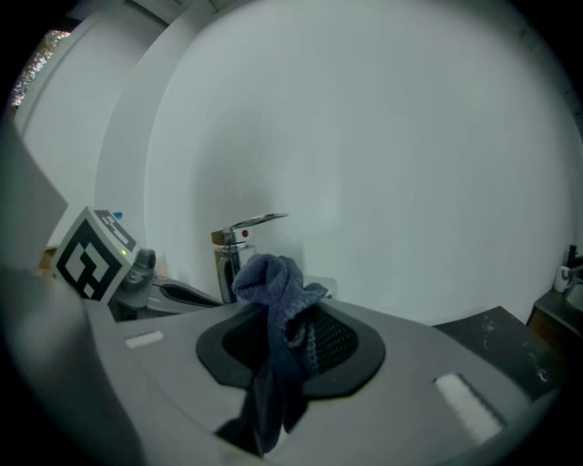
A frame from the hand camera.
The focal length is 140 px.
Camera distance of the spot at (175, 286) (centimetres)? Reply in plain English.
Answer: Close to 13.5cm.
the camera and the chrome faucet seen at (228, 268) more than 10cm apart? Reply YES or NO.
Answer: YES
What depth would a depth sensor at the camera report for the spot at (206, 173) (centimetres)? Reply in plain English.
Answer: Roughly 25.6cm.
